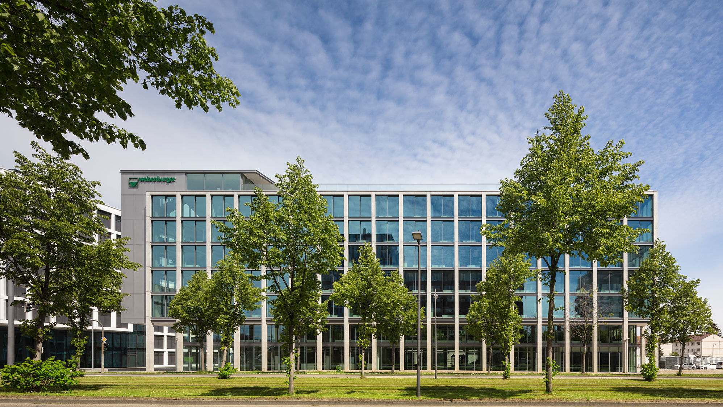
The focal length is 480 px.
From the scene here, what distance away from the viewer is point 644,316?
46.0m

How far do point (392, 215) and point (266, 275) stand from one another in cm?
4266

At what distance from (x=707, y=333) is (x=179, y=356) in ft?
208

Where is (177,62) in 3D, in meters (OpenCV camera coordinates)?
(-3.57, -2.73, 9.25)

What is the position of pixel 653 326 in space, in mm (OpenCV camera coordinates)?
(25936, 10934, 42344)

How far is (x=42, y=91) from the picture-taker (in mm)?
8531

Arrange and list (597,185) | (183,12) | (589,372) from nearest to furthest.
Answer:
(183,12) < (597,185) < (589,372)

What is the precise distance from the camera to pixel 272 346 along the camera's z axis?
209 ft

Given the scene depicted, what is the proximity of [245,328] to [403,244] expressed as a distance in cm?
2409

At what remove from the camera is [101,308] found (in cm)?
2589

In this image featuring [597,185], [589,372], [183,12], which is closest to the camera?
[183,12]

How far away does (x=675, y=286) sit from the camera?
4506cm

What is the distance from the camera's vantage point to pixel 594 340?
62281mm

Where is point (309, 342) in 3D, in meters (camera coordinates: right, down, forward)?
(-7.01, 18.62, 63.84)

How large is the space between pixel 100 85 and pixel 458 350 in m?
61.7

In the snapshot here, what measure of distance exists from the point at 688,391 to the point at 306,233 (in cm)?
2287

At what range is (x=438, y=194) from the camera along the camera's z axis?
65.4 metres

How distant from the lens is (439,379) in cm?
3488

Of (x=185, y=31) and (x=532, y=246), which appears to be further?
(x=532, y=246)

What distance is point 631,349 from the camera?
6322 cm

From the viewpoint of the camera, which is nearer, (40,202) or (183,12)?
(183,12)

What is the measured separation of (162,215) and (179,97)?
59.9 meters
